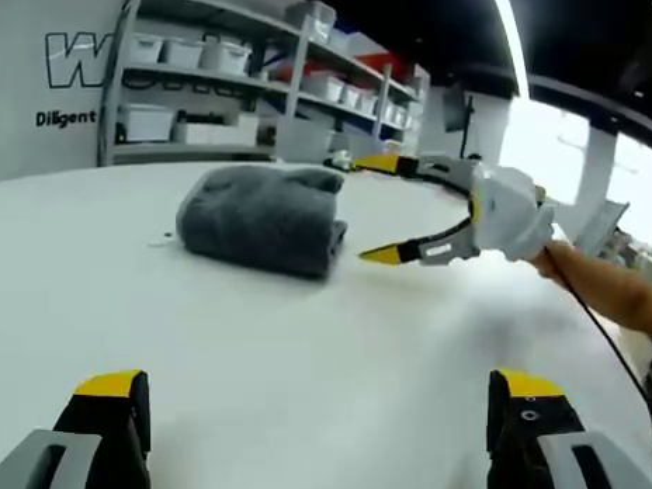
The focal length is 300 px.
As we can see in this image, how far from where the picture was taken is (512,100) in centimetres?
446.7

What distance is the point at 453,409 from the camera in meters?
0.164

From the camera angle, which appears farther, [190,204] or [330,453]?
[190,204]

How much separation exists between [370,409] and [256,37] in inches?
125.37

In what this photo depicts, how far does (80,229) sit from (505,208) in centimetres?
47.6

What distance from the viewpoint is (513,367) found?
210 mm

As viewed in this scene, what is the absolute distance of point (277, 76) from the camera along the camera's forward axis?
2761 mm

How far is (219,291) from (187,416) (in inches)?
5.29

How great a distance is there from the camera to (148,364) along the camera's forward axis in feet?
0.499

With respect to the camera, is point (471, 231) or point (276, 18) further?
point (276, 18)

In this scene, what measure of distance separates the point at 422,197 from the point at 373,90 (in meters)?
3.556

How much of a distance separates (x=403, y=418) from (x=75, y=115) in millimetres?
2609

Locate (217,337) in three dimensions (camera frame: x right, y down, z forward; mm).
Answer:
(-77, 66, 195)

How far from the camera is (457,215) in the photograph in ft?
2.728

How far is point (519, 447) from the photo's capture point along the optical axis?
5.5 centimetres

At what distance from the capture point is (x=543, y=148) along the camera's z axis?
426.5 centimetres

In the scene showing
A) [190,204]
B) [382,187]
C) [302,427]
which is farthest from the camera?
[382,187]

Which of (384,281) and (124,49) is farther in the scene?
(124,49)

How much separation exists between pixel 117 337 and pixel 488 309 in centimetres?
36.4

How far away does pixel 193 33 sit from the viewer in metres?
1.979

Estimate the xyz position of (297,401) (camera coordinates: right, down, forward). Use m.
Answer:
(-0.016, 0.092, 0.157)

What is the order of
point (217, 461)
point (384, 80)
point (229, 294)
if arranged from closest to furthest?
point (217, 461) → point (229, 294) → point (384, 80)

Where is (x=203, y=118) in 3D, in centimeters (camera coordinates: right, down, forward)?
(-113.7, -117.4, 243.9)
